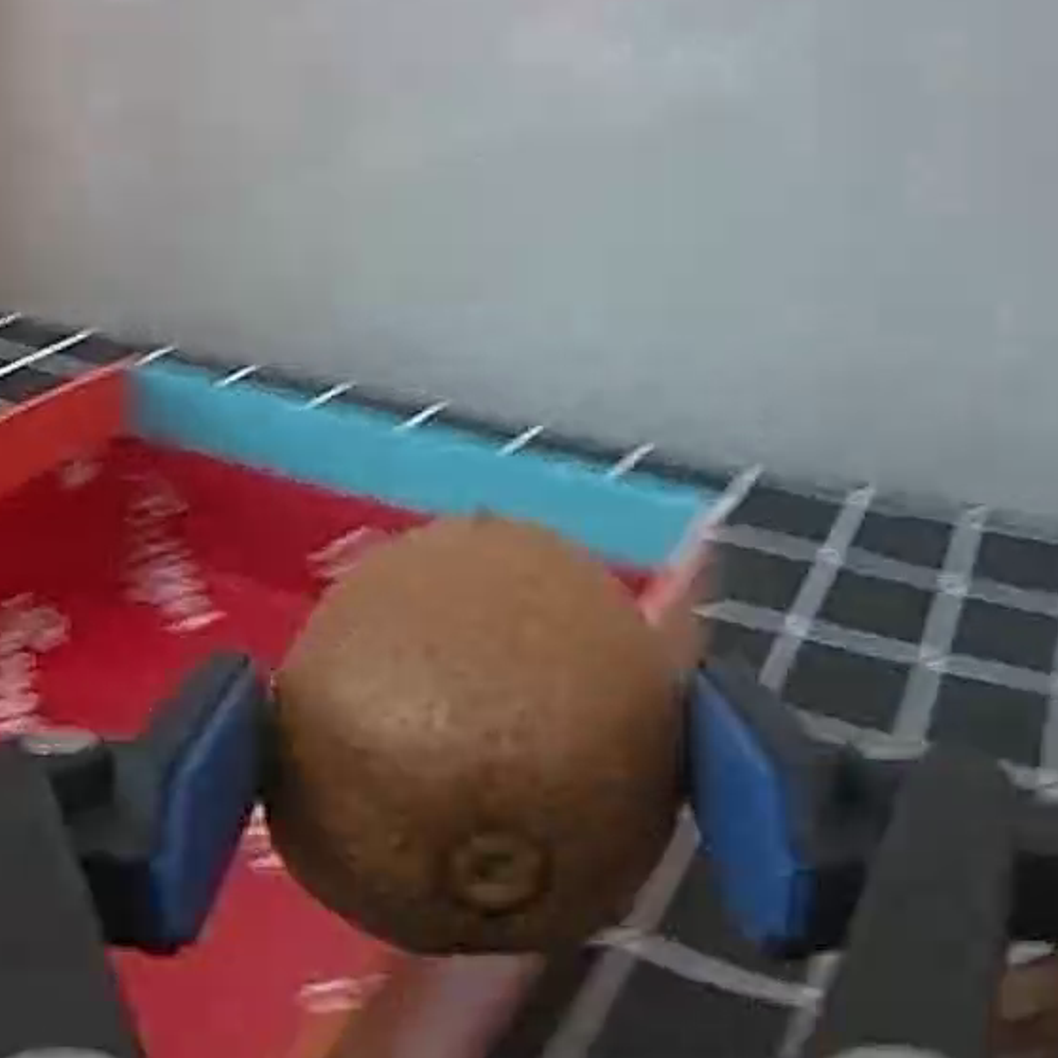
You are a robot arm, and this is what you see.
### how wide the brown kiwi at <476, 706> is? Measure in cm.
3.4

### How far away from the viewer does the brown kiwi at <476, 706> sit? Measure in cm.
10.9

